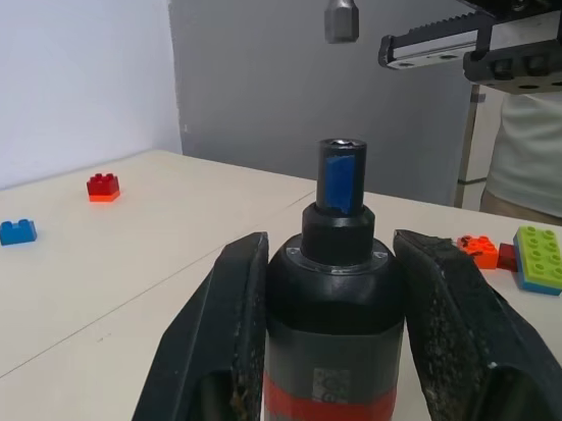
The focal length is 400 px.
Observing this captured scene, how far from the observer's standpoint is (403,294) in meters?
0.08

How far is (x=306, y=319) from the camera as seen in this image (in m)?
0.08

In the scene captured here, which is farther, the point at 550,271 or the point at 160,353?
the point at 550,271

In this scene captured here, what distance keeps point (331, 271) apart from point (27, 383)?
0.30 m

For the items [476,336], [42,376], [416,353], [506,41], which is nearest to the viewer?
[476,336]

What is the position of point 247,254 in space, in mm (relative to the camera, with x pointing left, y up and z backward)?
(6, -8, -78)

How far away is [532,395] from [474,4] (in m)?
0.11

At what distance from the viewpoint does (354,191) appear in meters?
0.08

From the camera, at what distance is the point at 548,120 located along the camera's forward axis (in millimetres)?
702

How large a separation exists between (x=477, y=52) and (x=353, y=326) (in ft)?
0.31

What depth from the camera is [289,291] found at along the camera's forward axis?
0.274 ft

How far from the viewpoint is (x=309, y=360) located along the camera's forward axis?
83 millimetres

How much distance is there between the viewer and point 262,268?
82mm

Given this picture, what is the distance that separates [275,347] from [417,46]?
120mm

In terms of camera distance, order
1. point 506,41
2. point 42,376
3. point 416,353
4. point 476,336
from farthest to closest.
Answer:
point 42,376 > point 506,41 > point 416,353 > point 476,336

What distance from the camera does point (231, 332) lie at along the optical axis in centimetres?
6.2

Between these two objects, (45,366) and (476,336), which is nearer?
(476,336)

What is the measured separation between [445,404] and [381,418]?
0.03m

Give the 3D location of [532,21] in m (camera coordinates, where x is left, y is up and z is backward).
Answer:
(-0.068, 0.051, -0.105)

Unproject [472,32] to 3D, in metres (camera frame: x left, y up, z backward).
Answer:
(-0.061, 0.057, -0.124)

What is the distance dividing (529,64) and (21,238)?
1.777 feet

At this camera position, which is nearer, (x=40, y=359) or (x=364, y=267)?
(x=364, y=267)

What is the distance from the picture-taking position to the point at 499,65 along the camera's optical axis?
11.4 centimetres
